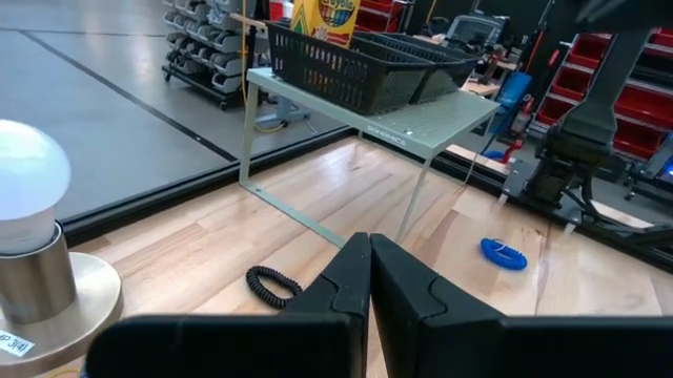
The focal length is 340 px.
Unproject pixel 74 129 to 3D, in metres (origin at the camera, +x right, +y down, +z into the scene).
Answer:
(-1.639, -0.386, 2.082)

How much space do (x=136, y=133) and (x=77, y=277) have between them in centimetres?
229.8

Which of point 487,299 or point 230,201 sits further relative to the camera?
point 230,201

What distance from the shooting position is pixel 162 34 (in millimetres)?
4451

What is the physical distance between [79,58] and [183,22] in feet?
3.834

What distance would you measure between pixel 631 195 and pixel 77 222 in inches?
157.60

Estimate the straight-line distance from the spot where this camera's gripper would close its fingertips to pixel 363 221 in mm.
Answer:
339

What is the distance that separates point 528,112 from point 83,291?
12.566ft

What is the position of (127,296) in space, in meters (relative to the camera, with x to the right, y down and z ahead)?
(-0.175, 0.087, 0.280)

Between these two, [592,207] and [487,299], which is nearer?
[487,299]

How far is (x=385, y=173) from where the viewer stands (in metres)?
0.578

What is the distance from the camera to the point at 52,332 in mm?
226

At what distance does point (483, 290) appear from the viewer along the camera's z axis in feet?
1.248

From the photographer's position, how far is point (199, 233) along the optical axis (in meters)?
0.361

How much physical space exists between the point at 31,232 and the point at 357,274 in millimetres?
224

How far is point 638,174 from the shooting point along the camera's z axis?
3134mm

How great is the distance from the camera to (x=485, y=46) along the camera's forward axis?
2336 millimetres

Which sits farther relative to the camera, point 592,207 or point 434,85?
point 592,207

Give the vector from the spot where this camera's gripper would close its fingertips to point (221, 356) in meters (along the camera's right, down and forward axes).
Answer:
(-0.022, -0.002, -0.074)

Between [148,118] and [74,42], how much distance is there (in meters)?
2.018

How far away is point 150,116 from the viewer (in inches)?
97.52

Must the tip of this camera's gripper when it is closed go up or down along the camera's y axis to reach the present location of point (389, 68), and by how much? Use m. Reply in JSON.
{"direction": "up", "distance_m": 0.126}

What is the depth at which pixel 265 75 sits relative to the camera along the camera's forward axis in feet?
1.231

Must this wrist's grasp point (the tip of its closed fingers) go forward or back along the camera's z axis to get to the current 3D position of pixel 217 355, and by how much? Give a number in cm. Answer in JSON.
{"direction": "back", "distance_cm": 7.4}

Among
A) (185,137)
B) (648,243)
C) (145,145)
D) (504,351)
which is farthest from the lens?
(185,137)

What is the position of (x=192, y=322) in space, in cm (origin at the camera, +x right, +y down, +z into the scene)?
(-1.5, 1.4, 3.5)

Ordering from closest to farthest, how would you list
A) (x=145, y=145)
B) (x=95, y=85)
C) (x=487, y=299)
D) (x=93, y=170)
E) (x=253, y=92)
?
(x=487, y=299)
(x=253, y=92)
(x=93, y=170)
(x=145, y=145)
(x=95, y=85)
